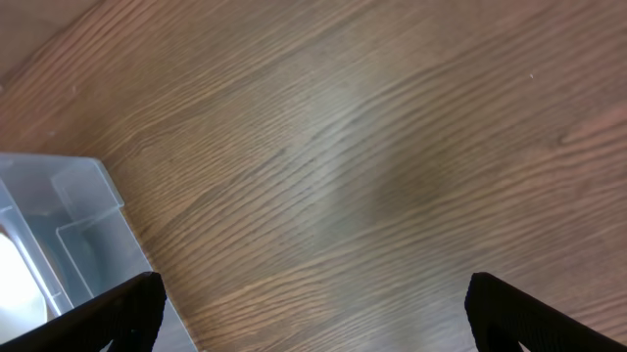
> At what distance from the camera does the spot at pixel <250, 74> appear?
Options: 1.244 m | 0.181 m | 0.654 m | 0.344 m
0.344 m
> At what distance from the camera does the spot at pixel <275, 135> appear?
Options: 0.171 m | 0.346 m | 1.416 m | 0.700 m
0.346 m
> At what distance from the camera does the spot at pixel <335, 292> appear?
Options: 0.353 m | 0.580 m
0.353 m
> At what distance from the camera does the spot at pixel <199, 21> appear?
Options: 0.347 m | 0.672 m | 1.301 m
0.347 m
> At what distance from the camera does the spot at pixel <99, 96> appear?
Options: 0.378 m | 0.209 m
0.378 m
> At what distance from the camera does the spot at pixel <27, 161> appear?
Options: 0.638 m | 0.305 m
0.305 m
